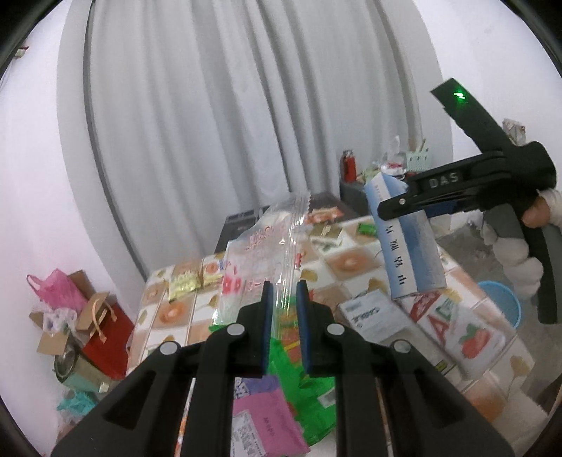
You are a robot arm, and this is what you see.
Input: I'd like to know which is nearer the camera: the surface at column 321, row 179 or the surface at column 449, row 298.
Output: the surface at column 449, row 298
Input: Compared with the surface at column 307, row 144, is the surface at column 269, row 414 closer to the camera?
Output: yes
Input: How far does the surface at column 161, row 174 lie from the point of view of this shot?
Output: 94.2 centimetres
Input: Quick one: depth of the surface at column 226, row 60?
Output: 78.7 centimetres
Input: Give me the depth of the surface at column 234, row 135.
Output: 101.9 centimetres
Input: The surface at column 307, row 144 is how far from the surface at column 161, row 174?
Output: 77.9 centimetres
